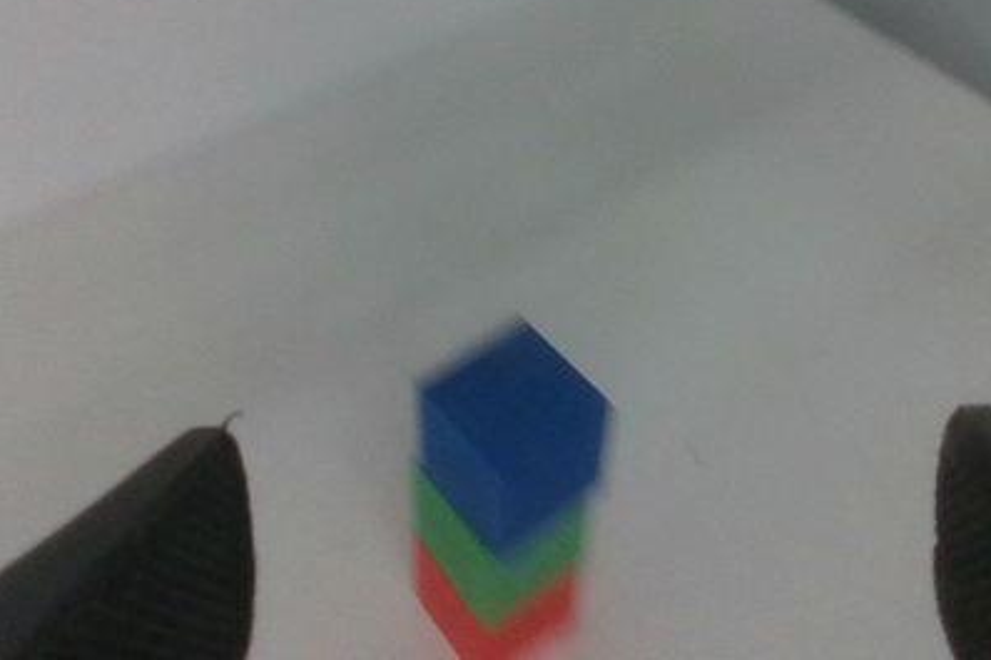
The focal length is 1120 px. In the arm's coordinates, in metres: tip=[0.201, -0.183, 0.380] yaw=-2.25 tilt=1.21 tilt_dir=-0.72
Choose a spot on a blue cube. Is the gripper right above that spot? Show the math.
Blue cube: at (514, 434)
Where the gripper would land: below the image
Gap right in the image ≈ -0.002 m
Gap up in the image ≈ 0.169 m
Image right, in the arm's axes = (cos(yaw), sin(yaw)) = (cos(-2.25), sin(-2.25)) = (-0.628, -0.778)
Image up, in the arm's axes = (-sin(yaw), cos(yaw)) = (0.778, -0.628)
Move = gap right * image right + gap up * image up = -0.002 * (-0.628, -0.778) + 0.169 * (0.778, -0.628) = (0.133, -0.105) m
New position = tip + move = (0.201, -0.183) + (0.133, -0.105) = (0.334, -0.288) m
Length of the move = sqrt(0.133^2 + (-0.105)^2) = 0.169 m
Lined up (within 0.02 m)? 0.169 >= 0.02, so no
